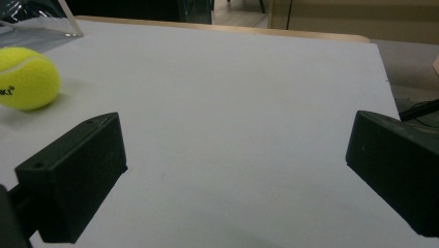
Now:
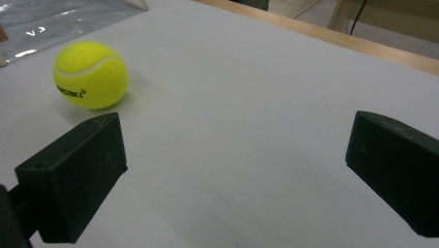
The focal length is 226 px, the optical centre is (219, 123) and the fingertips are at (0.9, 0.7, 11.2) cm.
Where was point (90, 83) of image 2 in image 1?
[17, 78]
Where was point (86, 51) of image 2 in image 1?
[10, 52]
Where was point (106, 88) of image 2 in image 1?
[34, 83]
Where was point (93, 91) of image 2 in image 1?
[22, 86]
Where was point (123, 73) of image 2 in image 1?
[52, 71]
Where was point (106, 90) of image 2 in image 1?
[35, 85]
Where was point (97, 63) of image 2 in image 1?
[22, 61]
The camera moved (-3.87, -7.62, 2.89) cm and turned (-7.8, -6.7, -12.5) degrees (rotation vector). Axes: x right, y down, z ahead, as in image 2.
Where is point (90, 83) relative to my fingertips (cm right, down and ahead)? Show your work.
Match in image 1: (17, 78)
Lens distortion: small
Corrected for the turn = (17, 78) rotated by (7.8, 6.7, 12.5) degrees = (69, 12)
Disparity in y = 12 − 83 = -71 px
Pixels from centre = 12 − 123 = -111 px
Depth = (focal length × move down − pixels from centre × move ahead) ÷ disparity = (226 × (-7.62) − (-111) × 2.89) ÷ (-71) = (-1722.12 − (-320.79)) ÷ (-71) = -1401.33 ÷ (-71) = 19.7 cm
Right of the camera = (x − centre x) × depth ÷ focal length = (90 − 219) × 19.7 ÷ 226 = -11.2 cm
Down from the camera = (y − centre y) × depth ÷ focal length = (83 − 123) × 19.7 ÷ 226 = -3.5 cm
From the fingertips = (right, down, depth) − fingertips = (-11.2, -3.5, 19.7) − (0.9, 0.7, 11.2) = (-12.1, -4.2, 8.5) cm
Would closing now pinch that exact spot? no
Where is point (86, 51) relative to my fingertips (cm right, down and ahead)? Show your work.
Match in image 1: (10, 52)
Lens distortion: small
Corrected for the turn = (10, 52) rotated by (7.8, 6.7, 12.5) degrees = (65, -16)
Disparity in y = -16 − 51 = -67 px
Pixels from centre = -16 − 123 = -139 px
Depth = (focal length × move down − pixels from centre × move ahead) ÷ disparity = (226 × (-7.62) − (-139) × 2.89) ÷ (-67) = (-1722.12 − (-401.71)) ÷ (-67) = -1320.41 ÷ (-67) = 19.7 cm
Right of the camera ≈ -11.7 cm
Down from the camera ≈ -6.4 cm
From the fingertips = (right, down, depth) − fingertips = (-11.7, -6.4, 19.7) − (0.9, 0.7, 11.2) = (-12.6, -7.1, 8.5) cm
Would closing now pinch that exact spot? no
